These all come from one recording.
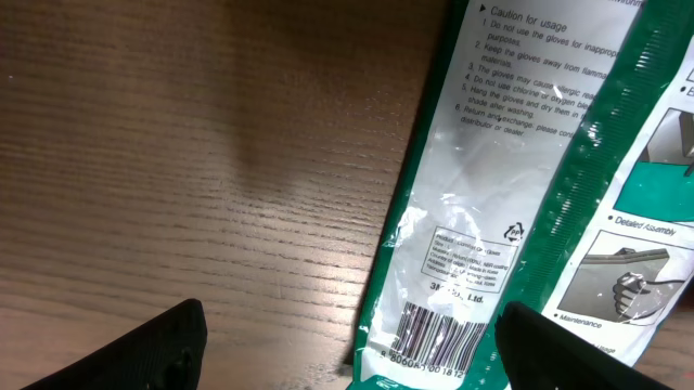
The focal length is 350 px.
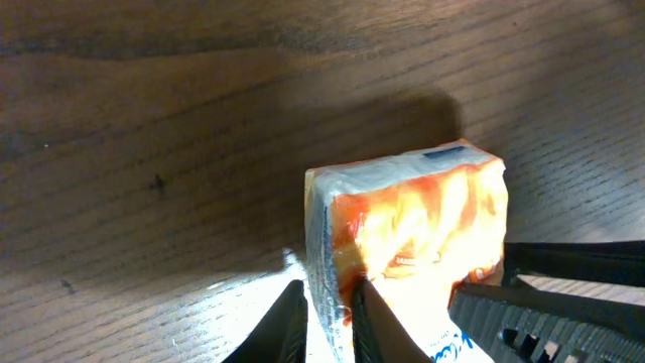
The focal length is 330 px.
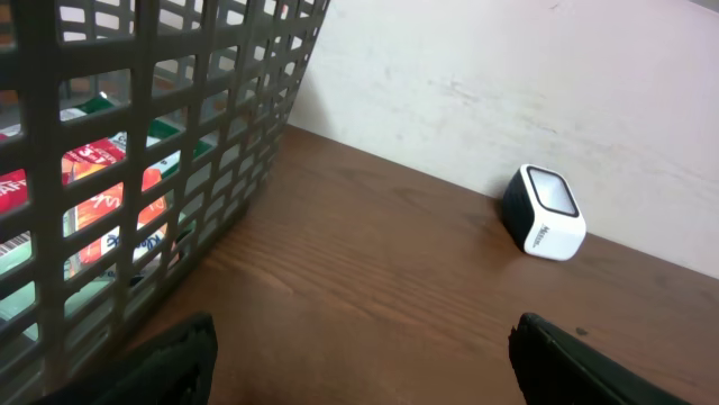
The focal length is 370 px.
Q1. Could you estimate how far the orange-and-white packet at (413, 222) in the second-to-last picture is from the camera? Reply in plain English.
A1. The estimated depth of the orange-and-white packet at (413, 222) in the second-to-last picture from the camera is 8.5 cm.

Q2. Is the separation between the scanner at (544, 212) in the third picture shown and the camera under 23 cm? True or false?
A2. false

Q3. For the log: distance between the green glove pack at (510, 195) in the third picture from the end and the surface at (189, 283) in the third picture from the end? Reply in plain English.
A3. The Euclidean distance from the green glove pack at (510, 195) in the third picture from the end to the surface at (189, 283) in the third picture from the end measures 13.7 cm.

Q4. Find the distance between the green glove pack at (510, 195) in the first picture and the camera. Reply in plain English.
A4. Seen from the camera, the green glove pack at (510, 195) in the first picture lies at a depth of 13.0 cm.

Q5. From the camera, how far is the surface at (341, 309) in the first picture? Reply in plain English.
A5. The depth of the surface at (341, 309) in the first picture is 15.8 cm.

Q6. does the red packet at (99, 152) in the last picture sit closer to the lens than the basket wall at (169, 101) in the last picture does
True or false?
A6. false

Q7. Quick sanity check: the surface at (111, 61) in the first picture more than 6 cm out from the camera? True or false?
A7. true

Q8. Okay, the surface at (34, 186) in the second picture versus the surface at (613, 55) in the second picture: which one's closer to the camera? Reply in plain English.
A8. Of the surface at (34, 186) in the second picture and the surface at (613, 55) in the second picture, the lower depth value goes to the surface at (34, 186) in the second picture.

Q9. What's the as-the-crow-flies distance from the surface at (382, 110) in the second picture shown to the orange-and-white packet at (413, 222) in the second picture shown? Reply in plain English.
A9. In the real scene, the surface at (382, 110) in the second picture shown and the orange-and-white packet at (413, 222) in the second picture shown are separated by 3.5 cm, point to point.

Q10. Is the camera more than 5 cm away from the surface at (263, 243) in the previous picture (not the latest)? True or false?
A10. true

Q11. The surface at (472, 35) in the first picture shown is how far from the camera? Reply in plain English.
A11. From the lens, the surface at (472, 35) in the first picture shown is about 11.4 cm away.

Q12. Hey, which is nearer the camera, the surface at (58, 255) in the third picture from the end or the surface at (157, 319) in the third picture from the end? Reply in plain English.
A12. Looking at the surface at (58, 255) in the third picture from the end and the surface at (157, 319) in the third picture from the end, what sits nearer the lens is the surface at (157, 319) in the third picture from the end.

